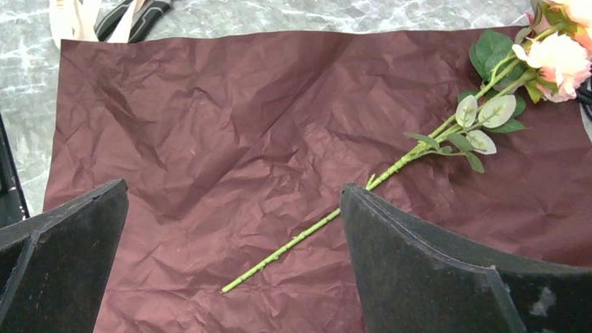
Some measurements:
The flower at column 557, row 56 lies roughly 35.0 centimeters from the fingertips.
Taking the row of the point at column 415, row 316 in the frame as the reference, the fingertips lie above it.
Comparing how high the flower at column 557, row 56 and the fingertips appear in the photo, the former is higher.
